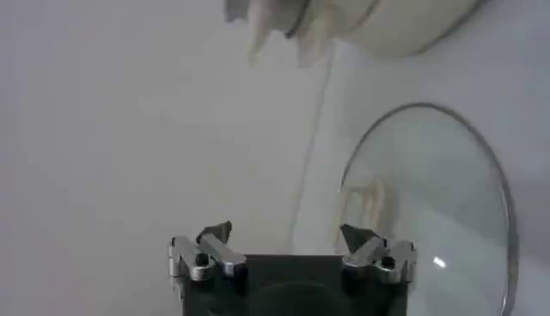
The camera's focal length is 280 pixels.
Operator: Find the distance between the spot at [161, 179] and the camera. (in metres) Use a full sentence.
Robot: The z-distance from the camera to the spot at [161, 179] is 0.64 m.
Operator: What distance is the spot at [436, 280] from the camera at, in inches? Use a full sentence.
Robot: In this image, the depth of the spot at [436, 280] is roughly 10 in.
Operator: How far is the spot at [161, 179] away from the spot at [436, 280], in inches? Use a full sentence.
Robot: The direct distance between the spot at [161, 179] and the spot at [436, 280] works out to 22 in.
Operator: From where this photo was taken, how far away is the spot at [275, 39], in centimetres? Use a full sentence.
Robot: Seen from the camera, the spot at [275, 39] lies at a depth of 60 cm.
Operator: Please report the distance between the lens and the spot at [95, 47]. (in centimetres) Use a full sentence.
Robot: The estimated depth of the spot at [95, 47] from the camera is 56 cm.
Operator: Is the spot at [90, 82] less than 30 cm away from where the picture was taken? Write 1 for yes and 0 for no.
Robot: 0
